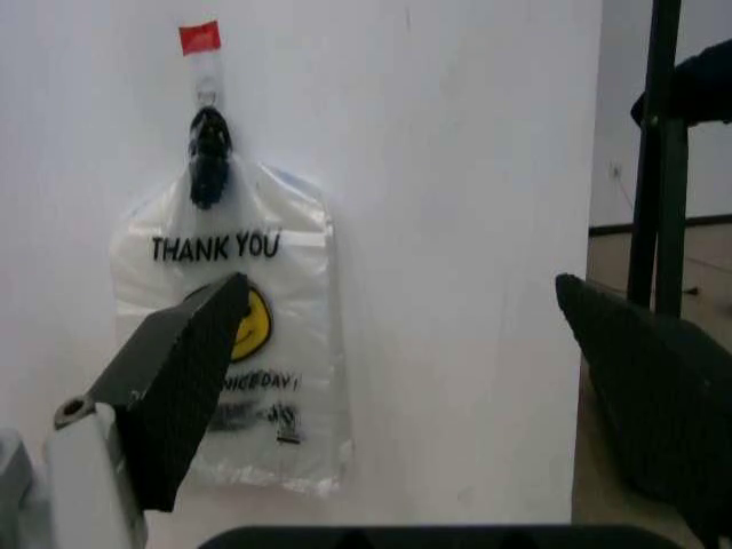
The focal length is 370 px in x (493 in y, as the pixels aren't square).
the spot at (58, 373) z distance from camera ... 55.3cm
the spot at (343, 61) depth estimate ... 48.3cm
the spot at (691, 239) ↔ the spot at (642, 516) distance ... 203.2cm
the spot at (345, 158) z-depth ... 50.4cm
